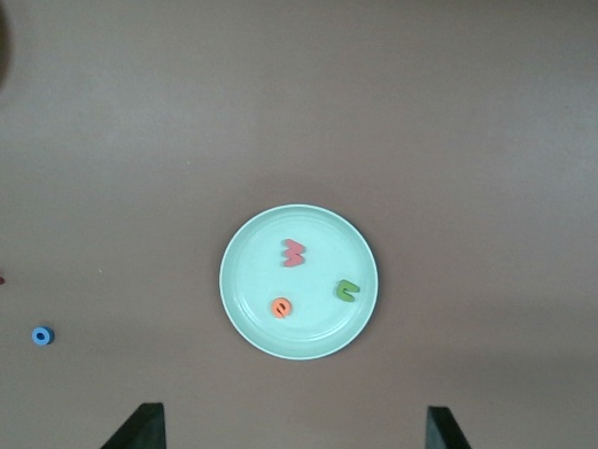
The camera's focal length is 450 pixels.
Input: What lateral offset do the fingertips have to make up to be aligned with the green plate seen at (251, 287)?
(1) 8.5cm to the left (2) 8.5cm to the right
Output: (1)
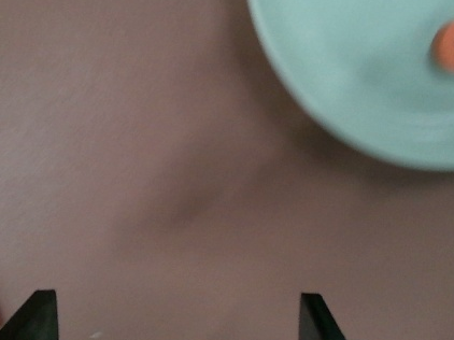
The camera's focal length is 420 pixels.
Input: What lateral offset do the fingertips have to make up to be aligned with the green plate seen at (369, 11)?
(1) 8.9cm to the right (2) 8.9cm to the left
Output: (1)
